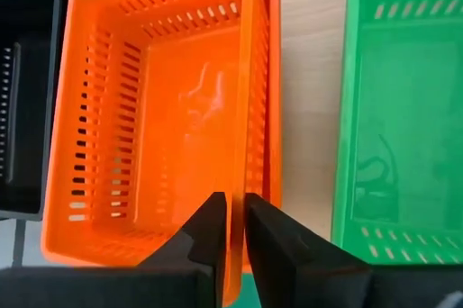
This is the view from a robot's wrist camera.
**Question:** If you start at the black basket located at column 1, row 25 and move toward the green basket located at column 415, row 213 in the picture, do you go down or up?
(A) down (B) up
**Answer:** (A) down

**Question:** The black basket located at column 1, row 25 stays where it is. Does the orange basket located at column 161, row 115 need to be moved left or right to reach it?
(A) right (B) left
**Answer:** (B) left

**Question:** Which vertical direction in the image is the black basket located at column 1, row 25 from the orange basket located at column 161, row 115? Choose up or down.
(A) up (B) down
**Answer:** (A) up

